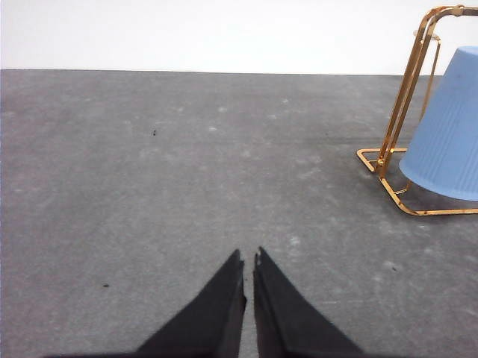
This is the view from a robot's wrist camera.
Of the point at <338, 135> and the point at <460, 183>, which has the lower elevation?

the point at <338, 135>

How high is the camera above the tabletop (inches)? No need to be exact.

~8 in

